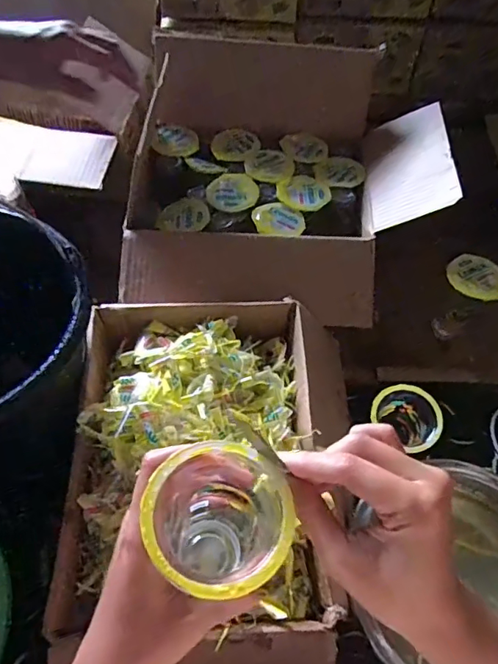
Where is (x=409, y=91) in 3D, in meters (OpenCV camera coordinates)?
(0.311, -0.466, 0.973)

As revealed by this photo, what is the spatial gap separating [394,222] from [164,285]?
0.312 m

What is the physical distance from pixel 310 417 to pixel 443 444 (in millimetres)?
224

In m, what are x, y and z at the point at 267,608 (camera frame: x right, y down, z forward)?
(0.016, 0.231, 0.420)

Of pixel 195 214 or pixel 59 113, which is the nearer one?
pixel 195 214

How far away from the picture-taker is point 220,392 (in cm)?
53.0

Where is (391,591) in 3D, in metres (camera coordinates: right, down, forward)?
(0.066, 0.121, 0.235)

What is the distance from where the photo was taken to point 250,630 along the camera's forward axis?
1.327ft

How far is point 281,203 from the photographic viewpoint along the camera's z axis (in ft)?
2.306

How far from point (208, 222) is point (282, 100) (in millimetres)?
272

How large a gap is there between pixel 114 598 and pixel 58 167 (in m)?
0.653

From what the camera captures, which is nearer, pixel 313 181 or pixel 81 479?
pixel 81 479

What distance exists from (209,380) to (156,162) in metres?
0.382

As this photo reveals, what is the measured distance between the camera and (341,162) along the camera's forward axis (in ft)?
2.487

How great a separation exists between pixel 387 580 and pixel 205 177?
0.623 meters

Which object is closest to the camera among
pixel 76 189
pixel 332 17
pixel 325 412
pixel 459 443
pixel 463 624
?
pixel 463 624

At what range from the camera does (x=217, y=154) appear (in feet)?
2.535

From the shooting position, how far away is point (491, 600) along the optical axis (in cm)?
53.1

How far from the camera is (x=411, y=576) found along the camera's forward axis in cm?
23.1

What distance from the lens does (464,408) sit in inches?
25.43

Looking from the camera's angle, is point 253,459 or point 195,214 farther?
point 195,214

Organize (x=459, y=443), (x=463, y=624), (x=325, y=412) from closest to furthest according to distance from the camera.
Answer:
(x=463, y=624) < (x=325, y=412) < (x=459, y=443)

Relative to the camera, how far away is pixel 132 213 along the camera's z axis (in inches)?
25.53
